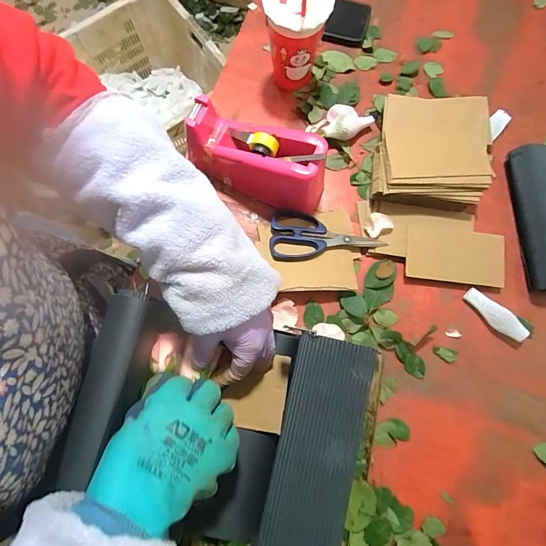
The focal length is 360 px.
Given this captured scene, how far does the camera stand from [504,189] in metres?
0.55

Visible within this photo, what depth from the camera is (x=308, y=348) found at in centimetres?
32.2

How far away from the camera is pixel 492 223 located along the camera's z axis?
530 millimetres

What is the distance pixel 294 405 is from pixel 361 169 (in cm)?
38.2

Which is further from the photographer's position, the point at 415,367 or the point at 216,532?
the point at 415,367

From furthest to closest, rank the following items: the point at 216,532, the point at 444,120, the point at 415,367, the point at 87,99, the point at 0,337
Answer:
the point at 444,120, the point at 415,367, the point at 216,532, the point at 87,99, the point at 0,337

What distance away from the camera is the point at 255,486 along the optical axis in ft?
1.25

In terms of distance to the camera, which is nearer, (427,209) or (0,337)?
(0,337)

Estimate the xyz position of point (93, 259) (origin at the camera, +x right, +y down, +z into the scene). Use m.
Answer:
(-0.239, -0.018, 0.477)

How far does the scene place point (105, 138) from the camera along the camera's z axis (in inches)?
10.97

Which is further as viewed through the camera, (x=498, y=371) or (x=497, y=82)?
(x=497, y=82)

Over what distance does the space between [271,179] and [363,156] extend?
0.16 meters

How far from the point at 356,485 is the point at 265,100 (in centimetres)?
57.1

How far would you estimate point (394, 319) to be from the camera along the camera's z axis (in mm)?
508

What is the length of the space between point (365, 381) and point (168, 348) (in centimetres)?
20.1

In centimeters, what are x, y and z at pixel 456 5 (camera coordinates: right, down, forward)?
(32.0, -46.7, 61.6)

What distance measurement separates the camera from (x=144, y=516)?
0.26 meters

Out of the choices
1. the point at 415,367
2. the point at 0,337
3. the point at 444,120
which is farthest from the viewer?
the point at 444,120

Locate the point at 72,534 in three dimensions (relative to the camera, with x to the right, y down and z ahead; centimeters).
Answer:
(-12.7, 16.6, 23.1)

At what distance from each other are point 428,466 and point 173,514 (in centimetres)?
34.0

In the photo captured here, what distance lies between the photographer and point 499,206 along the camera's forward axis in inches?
21.33

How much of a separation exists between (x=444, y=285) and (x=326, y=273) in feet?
0.58

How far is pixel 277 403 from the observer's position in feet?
1.28
